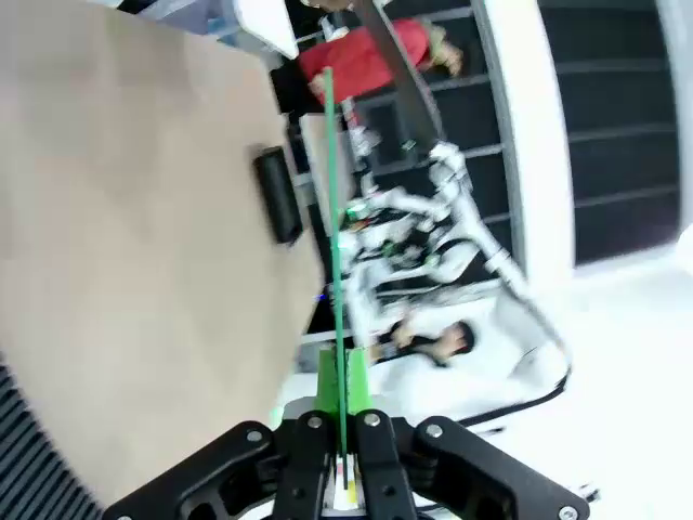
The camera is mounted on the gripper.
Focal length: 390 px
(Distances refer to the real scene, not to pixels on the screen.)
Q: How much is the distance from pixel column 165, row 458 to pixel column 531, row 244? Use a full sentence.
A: A string stretched from pixel column 165, row 458 to pixel column 531, row 244 would measure 4.88 m.
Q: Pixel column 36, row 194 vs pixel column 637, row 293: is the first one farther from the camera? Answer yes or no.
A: no
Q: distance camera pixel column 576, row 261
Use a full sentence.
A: In this image, the depth of pixel column 576, row 261 is roughly 4.76 m.
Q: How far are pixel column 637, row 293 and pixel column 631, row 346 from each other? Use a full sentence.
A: The straight-line distance between pixel column 637, row 293 and pixel column 631, row 346 is 1.07 m.
